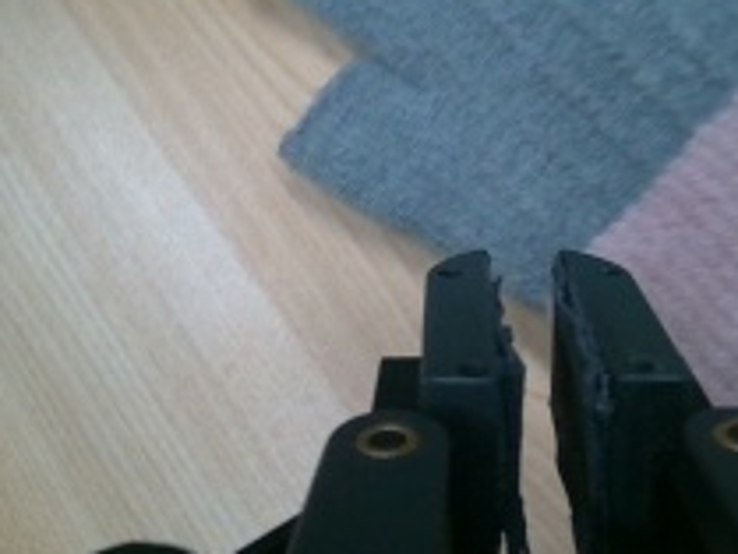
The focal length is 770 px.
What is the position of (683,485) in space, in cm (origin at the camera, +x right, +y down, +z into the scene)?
(2.8, 1.8, 6.5)

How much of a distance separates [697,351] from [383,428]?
0.260 ft

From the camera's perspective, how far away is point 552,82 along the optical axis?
0.149m

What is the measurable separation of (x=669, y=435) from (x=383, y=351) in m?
0.087

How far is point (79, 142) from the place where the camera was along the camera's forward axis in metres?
0.184

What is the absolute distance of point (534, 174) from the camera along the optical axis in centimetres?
14.7

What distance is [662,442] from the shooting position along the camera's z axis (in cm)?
7.1

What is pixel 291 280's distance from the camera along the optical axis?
16.2 cm

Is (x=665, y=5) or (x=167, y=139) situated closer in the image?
(x=665, y=5)

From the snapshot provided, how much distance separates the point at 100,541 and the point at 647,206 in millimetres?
127

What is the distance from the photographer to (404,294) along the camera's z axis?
0.154 m

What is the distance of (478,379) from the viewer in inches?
2.88

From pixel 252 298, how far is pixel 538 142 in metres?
0.067

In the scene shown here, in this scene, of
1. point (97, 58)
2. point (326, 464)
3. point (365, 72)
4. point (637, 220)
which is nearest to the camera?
point (326, 464)

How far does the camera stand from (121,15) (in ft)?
0.615

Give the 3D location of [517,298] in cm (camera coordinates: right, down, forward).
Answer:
(2.8, 0.4, 14.3)

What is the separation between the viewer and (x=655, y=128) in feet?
0.464

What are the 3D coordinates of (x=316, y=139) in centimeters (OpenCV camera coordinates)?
(-1.0, -2.8, 15.7)

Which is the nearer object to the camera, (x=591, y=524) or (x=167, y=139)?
(x=591, y=524)

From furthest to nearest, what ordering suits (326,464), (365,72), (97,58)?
(97,58) > (365,72) > (326,464)

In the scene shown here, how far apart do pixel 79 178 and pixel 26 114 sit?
0.91 inches

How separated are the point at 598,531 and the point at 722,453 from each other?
0.056 ft
